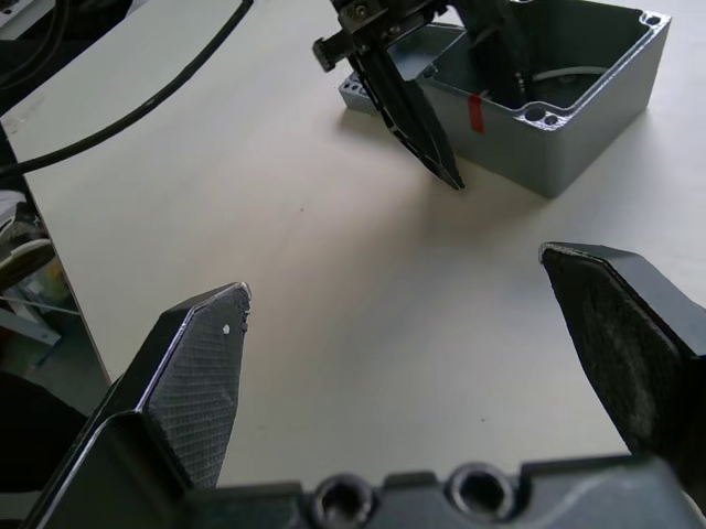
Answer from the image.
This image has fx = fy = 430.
**If you measured from the camera, how much farther would the spot at pixel (x=462, y=63) be than the spot at pixel (x=130, y=381)?**
0.152 m

**Relative to the spot at pixel (x=688, y=173), how far back does the spot at pixel (x=316, y=157) sit?**
0.099 m

**Need depth of the spot at pixel (x=527, y=183) from the camera.**
0.207 m

**Compute the depth of the spot at pixel (x=143, y=402) in camera coordinates.**
0.061 m

